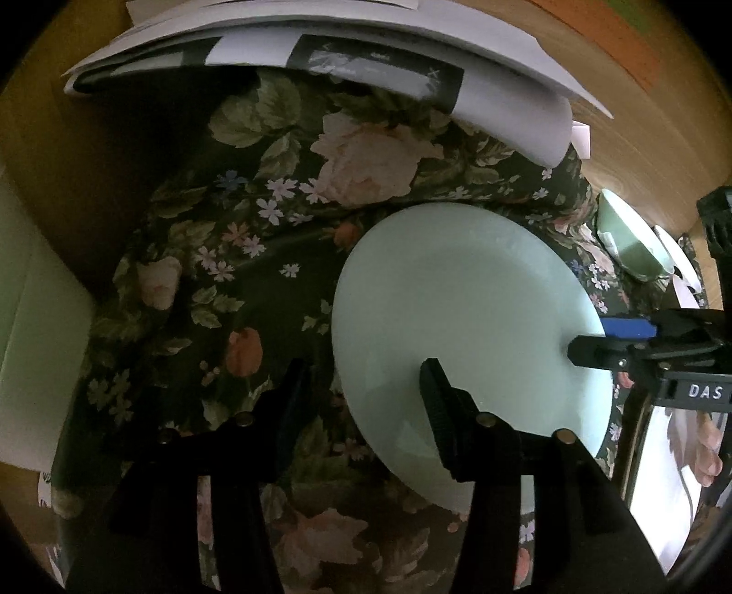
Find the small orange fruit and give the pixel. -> Small orange fruit not found.
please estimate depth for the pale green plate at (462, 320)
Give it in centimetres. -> 14.4 cm.
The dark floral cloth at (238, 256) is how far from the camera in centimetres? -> 14.3 cm.
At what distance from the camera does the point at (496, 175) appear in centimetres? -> 13.8 cm.
